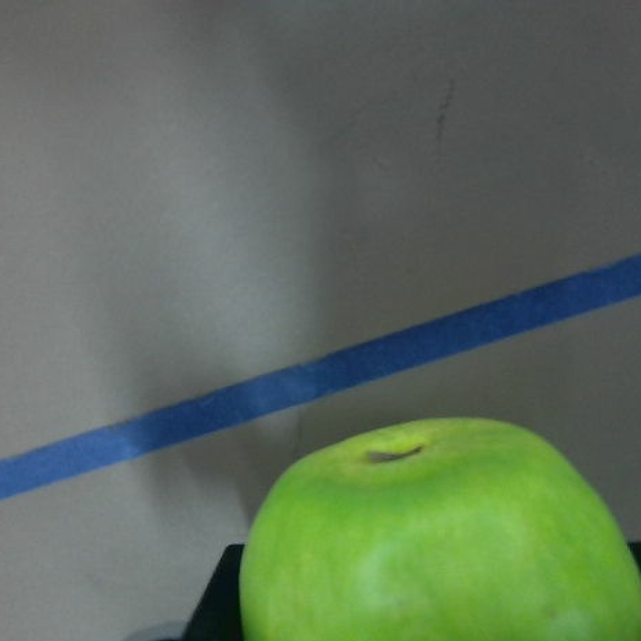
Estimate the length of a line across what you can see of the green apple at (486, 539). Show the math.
Actual span ≈ 7.9 cm
Endpoints: (248, 539), (623, 539)
Span in the image = 623 - 248 = 375 px
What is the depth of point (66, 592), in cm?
17.2
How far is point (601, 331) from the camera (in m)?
0.163
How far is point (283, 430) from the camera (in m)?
0.166
